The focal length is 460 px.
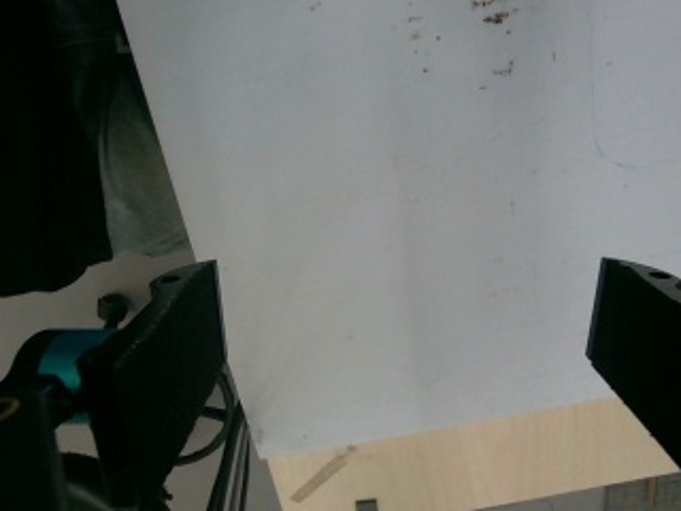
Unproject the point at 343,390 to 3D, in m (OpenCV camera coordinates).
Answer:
(0.003, 0.112, 0.382)

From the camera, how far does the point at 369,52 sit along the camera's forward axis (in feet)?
0.985

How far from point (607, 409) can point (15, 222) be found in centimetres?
52.6

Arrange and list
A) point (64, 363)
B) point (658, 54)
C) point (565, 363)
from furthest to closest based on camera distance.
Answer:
point (565, 363), point (658, 54), point (64, 363)

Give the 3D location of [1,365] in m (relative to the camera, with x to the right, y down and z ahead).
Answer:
(-0.894, 0.289, 1.243)

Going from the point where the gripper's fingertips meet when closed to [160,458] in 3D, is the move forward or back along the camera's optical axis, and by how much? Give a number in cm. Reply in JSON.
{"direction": "back", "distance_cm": 3.8}

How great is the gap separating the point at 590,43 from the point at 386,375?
0.282 m

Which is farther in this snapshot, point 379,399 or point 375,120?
point 379,399

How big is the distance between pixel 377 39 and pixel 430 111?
0.058 m

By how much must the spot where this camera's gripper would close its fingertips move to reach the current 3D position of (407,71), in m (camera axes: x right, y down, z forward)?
(0.032, -0.128, 0.192)

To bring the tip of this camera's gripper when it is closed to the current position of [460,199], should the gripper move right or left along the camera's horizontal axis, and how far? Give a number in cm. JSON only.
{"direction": "right", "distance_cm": 7.4}

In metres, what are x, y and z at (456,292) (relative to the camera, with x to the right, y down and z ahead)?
(0.090, 0.029, 0.354)

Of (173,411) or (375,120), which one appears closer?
(173,411)

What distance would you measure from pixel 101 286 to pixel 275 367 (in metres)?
0.966

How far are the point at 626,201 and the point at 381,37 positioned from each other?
0.213 meters

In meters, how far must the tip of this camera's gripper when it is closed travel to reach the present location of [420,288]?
0.246

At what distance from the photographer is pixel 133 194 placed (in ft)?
1.361

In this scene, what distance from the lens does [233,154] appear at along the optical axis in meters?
0.320

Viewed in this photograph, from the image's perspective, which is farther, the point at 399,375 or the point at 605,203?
the point at 399,375

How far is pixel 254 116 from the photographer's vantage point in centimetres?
31.2

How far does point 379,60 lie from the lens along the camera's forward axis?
0.990ft

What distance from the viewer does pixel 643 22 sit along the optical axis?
296 millimetres

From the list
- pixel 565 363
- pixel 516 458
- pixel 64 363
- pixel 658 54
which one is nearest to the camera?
pixel 64 363

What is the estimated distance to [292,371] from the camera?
14.80 inches

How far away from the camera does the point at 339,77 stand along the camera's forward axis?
305 millimetres

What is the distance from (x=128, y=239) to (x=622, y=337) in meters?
0.442

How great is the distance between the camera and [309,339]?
1.202ft
